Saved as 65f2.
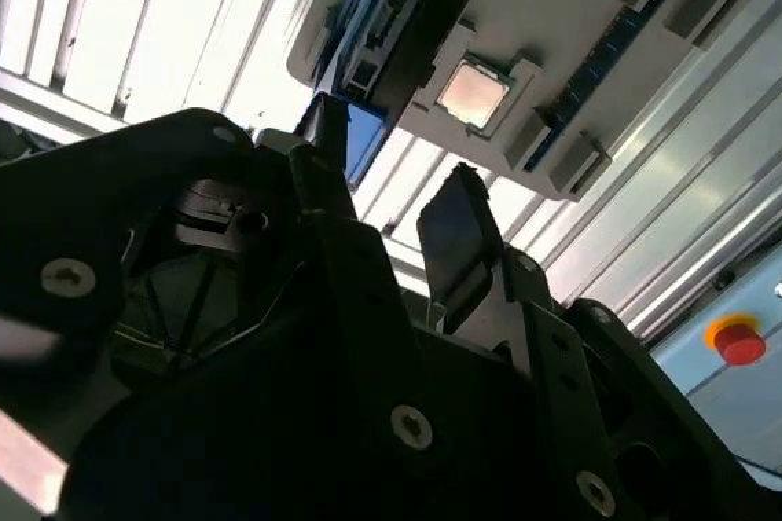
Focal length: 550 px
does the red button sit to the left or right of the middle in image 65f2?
Right
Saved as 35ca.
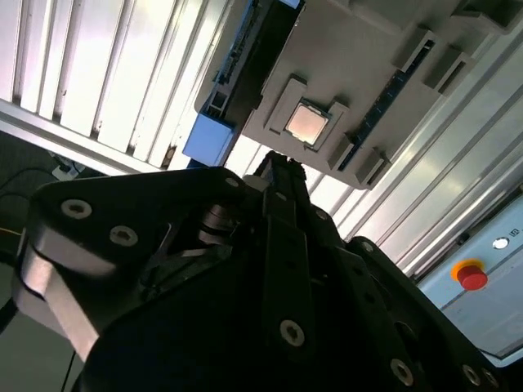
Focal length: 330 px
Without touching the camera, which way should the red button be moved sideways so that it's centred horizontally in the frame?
Left
